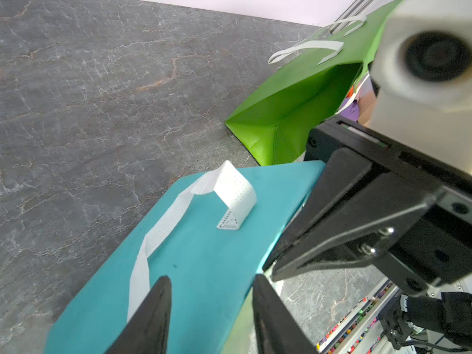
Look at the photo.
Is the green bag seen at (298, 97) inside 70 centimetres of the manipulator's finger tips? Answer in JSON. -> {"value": true}
